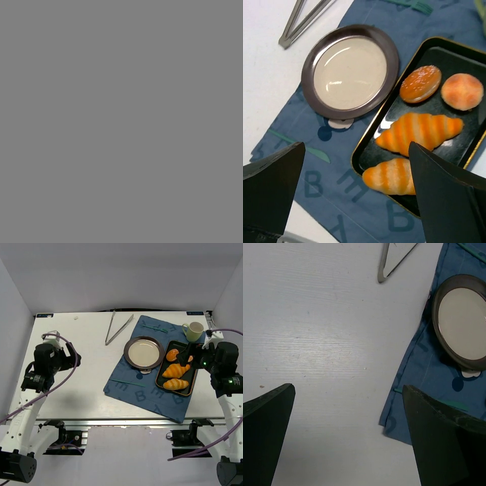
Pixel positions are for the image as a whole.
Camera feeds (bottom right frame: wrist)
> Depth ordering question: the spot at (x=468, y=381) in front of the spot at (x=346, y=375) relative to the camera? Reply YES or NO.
NO
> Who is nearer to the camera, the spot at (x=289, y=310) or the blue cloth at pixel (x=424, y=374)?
The spot at (x=289, y=310)
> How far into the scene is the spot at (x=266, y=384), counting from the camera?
12.6 in
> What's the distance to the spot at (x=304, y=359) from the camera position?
13.6 in
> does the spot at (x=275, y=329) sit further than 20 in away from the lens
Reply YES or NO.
NO
